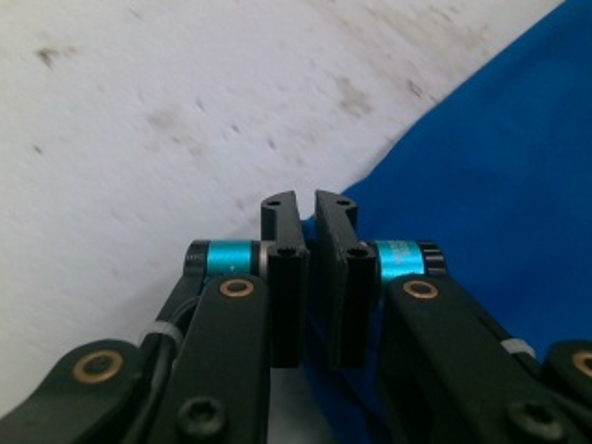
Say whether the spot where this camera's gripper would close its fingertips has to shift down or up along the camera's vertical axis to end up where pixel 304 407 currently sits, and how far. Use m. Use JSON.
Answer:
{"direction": "down", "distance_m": 0.040}

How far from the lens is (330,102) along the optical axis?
16.1cm

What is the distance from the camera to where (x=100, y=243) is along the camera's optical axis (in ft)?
0.36

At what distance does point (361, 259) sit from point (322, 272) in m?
0.01

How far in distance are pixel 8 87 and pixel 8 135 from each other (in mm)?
22

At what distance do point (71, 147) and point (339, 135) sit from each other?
0.09 m

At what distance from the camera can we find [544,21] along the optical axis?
0.717ft

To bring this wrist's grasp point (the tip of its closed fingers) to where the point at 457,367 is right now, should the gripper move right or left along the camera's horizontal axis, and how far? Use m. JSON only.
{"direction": "right", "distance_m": 0.020}

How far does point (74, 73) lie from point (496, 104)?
0.565 ft

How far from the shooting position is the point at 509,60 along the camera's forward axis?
198 millimetres

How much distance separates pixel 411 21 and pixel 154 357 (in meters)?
0.20

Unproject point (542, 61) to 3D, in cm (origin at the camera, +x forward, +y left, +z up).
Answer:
(20.4, -12.1, 7.9)

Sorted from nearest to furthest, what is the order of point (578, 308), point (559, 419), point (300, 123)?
point (559, 419), point (578, 308), point (300, 123)

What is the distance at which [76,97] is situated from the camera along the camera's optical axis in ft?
0.44

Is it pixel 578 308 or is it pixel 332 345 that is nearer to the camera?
pixel 332 345

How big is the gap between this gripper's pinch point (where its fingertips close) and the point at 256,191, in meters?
0.03

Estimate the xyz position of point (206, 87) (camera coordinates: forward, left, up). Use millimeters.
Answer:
(150, 34, 51)

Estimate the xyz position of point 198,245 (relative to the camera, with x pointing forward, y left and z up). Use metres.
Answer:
(0.087, 0.021, -0.005)

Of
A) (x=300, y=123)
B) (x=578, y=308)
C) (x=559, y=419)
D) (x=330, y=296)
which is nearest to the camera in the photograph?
(x=559, y=419)

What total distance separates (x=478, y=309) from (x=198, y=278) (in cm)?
5.4

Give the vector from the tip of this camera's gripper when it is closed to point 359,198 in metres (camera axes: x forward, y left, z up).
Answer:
(0.017, -0.017, 0.009)

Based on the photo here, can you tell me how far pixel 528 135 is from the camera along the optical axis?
0.579ft

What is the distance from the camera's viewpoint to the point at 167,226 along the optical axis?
0.12 metres

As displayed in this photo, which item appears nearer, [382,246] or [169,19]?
[382,246]

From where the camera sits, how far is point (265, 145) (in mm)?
143

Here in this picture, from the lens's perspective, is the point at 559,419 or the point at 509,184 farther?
the point at 509,184

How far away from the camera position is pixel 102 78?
14.1cm
